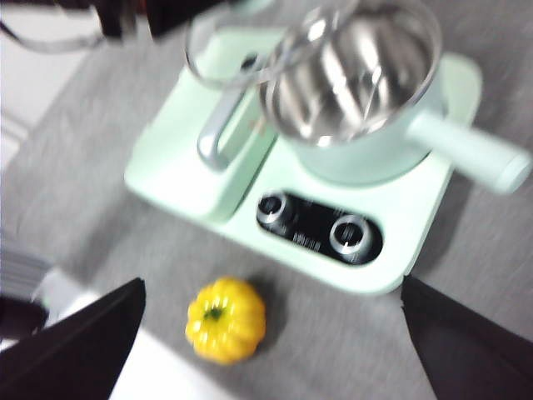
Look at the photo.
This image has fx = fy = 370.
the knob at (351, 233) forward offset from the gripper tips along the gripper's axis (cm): 18.5
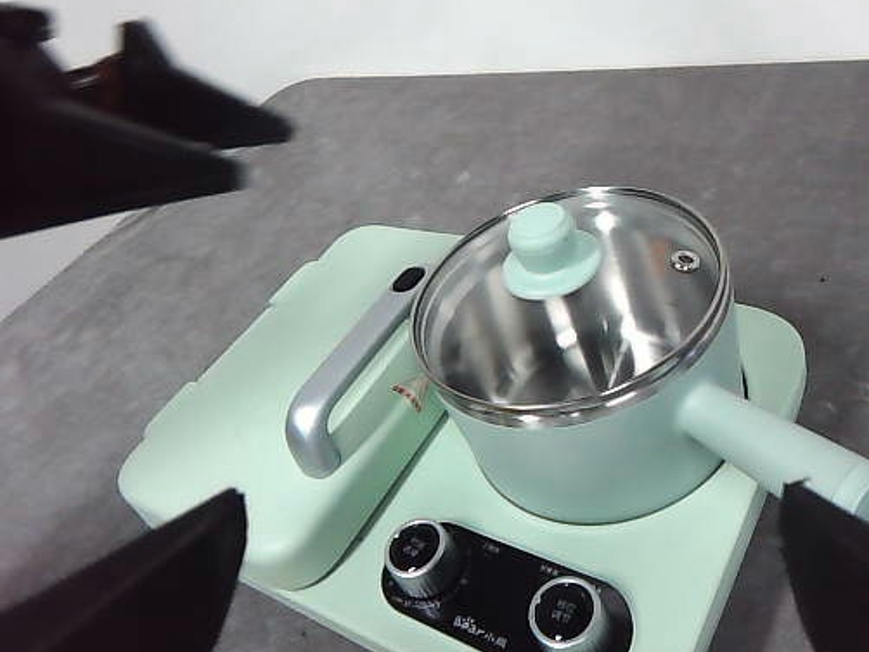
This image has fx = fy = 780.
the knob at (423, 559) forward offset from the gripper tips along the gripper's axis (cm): 20.6
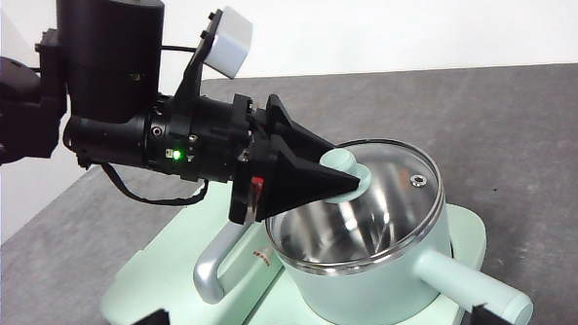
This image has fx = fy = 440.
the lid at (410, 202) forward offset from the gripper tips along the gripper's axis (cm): 22.5
